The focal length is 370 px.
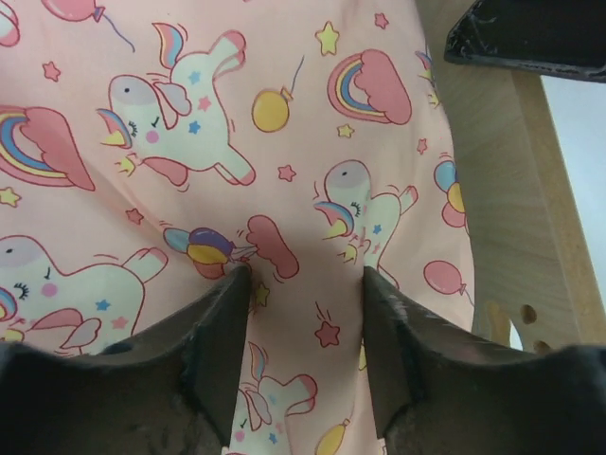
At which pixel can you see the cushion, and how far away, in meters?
(284, 142), 0.133 meters

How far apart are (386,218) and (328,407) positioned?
0.246ft

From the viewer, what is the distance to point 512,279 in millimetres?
162

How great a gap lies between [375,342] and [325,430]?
0.054 m

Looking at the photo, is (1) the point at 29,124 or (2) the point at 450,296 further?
(2) the point at 450,296

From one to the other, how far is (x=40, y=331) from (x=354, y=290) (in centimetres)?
11.0

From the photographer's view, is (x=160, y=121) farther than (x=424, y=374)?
Yes

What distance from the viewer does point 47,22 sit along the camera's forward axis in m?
0.123

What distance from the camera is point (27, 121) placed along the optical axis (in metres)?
0.125

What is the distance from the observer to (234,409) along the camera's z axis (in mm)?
114

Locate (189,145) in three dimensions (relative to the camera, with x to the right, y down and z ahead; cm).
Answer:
(-4.3, -2.9, 13.2)

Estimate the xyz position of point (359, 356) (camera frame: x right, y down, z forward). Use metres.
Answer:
(0.019, 0.048, 0.137)

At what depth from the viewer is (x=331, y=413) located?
0.140 metres

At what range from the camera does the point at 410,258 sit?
0.148m

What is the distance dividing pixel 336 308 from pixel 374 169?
0.053 metres

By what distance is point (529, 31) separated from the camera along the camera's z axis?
0.123 meters

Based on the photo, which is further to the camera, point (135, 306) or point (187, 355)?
point (135, 306)

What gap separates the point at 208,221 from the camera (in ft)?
0.445
